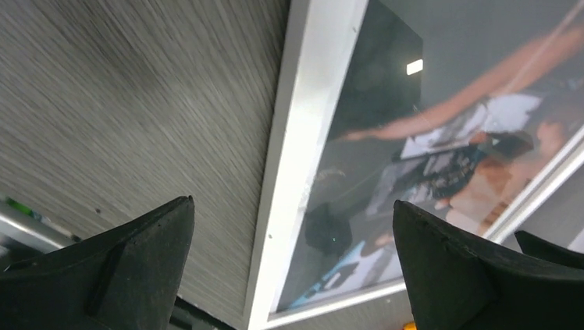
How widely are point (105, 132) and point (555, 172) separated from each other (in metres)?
0.43

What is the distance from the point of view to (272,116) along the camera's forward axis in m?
0.20

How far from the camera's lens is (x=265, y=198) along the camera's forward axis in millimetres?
235

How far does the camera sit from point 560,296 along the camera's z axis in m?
0.05

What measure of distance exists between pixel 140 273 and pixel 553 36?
0.28m

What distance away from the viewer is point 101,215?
0.672ft

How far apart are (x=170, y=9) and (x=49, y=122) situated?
7.7 cm

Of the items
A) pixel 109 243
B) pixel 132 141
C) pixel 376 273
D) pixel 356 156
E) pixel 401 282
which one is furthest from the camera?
pixel 401 282

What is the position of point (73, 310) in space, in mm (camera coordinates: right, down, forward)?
(-46, 30, 71)

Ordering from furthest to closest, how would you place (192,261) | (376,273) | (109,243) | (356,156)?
(376,273) > (192,261) > (356,156) > (109,243)

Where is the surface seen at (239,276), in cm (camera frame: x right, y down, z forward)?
(-4.9, 10.4, 31.3)

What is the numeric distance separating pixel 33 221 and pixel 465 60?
27.0 cm

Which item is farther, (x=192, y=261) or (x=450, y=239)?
(x=192, y=261)

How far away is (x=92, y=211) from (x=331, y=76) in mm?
159

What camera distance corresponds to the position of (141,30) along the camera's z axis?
0.479ft

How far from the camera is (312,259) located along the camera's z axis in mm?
308

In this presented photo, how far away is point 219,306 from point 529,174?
35.1 cm

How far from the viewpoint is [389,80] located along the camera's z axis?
0.19m

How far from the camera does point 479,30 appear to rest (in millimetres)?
193

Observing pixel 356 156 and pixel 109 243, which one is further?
pixel 356 156

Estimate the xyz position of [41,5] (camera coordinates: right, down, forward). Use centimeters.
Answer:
(-9.5, -6.0, 12.8)

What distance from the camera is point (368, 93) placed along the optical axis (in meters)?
0.20

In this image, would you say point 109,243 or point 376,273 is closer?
point 109,243
